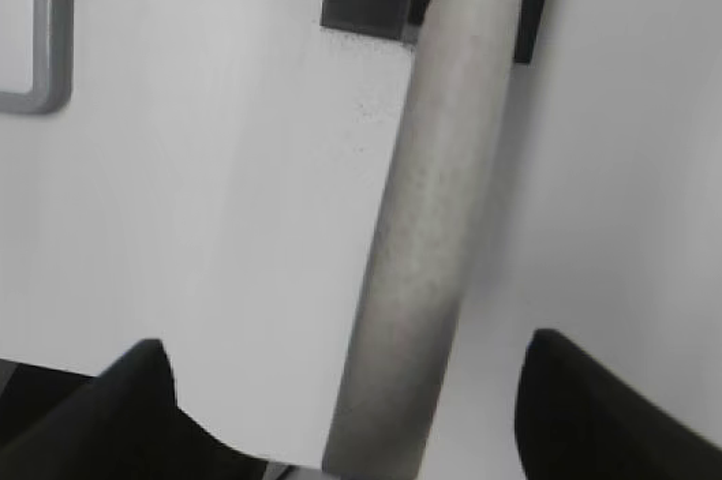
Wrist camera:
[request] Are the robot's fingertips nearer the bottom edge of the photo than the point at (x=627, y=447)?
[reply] No.
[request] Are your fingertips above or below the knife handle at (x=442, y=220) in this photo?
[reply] The fingertips appear below the knife handle at (x=442, y=220) in the photo.
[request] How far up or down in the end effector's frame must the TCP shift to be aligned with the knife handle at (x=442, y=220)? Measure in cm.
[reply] You'd move 2.9 centimetres up.
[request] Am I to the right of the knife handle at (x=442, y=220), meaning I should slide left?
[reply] no
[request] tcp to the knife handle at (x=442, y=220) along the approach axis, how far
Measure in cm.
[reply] It's 1.0 centimetres.
